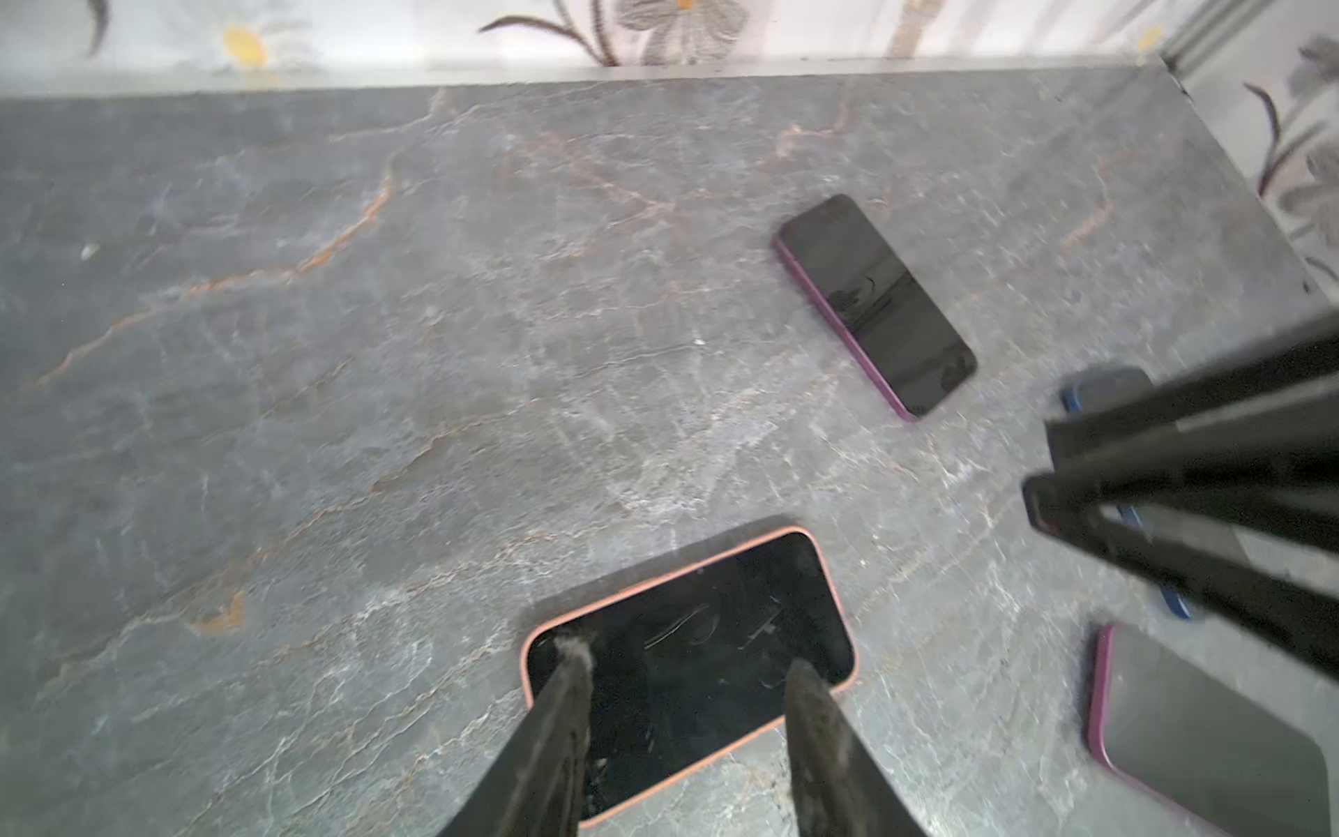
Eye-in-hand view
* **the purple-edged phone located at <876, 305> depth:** 12 in.
